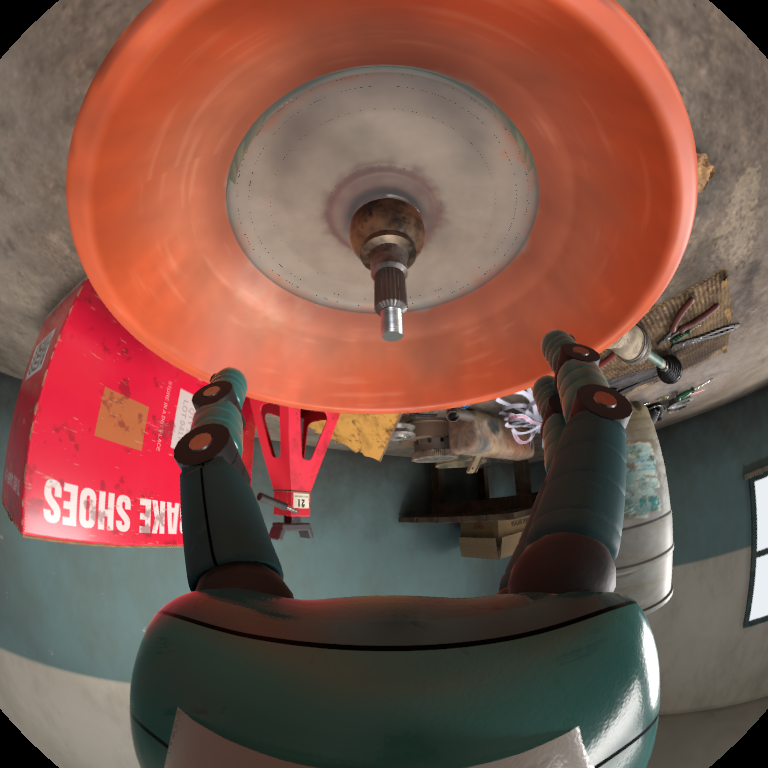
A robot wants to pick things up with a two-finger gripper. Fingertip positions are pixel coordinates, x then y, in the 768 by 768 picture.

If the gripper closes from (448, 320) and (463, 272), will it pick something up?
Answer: No

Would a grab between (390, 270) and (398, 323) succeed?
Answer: Yes

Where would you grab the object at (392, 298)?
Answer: [[348, 288], [430, 313]]

